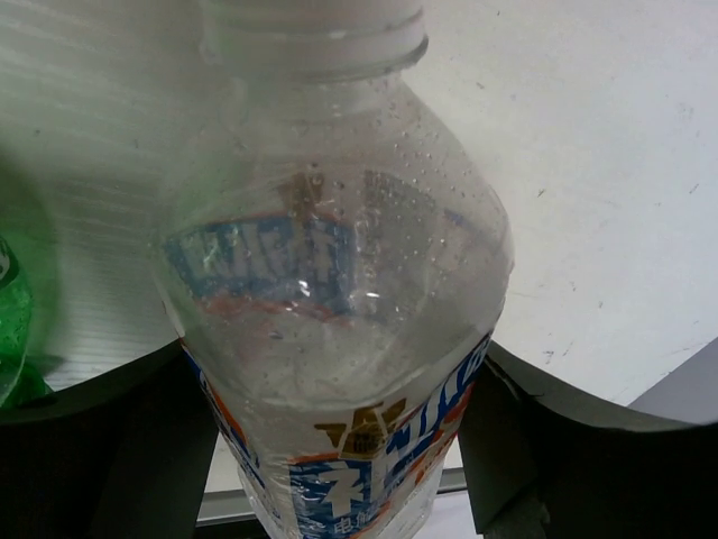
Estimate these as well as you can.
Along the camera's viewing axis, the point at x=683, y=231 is 19.8 cm out.
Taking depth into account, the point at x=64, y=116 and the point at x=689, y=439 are 11.9 cm apart.
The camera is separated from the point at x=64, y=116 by 9.5 cm.
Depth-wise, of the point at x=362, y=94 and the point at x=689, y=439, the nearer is the point at x=689, y=439.
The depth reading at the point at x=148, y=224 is 11.7 cm.
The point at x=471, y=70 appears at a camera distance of 11.5 cm.
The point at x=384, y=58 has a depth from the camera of 10.3 cm.
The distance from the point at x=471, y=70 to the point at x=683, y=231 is 14.8 cm.
